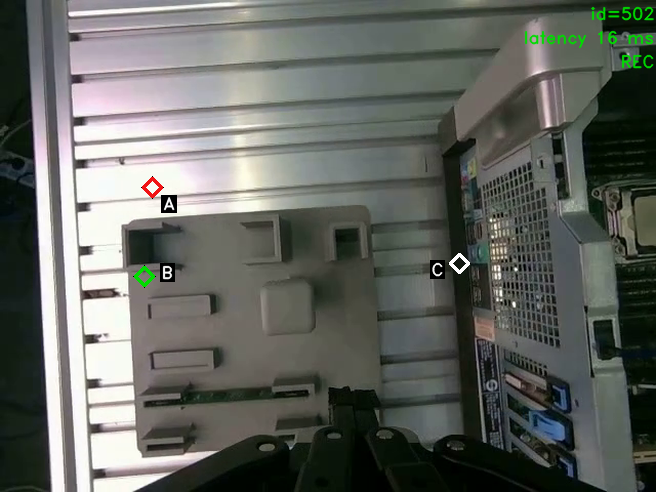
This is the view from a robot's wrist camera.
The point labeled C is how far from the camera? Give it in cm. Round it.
35 cm
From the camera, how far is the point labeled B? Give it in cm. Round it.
36 cm
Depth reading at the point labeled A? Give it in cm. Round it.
37 cm
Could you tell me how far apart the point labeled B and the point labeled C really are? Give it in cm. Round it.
28 cm
